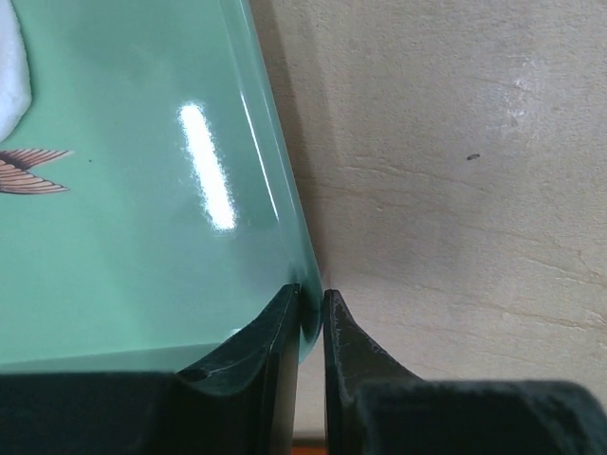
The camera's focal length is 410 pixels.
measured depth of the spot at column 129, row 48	12.2 centimeters
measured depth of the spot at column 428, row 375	17.7 centimeters
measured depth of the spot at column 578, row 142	12.0 centimeters
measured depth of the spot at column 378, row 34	11.3 centimeters
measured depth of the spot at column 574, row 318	15.2 centimeters
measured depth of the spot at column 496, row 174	12.8 centimeters
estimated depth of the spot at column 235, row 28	11.7 centimeters
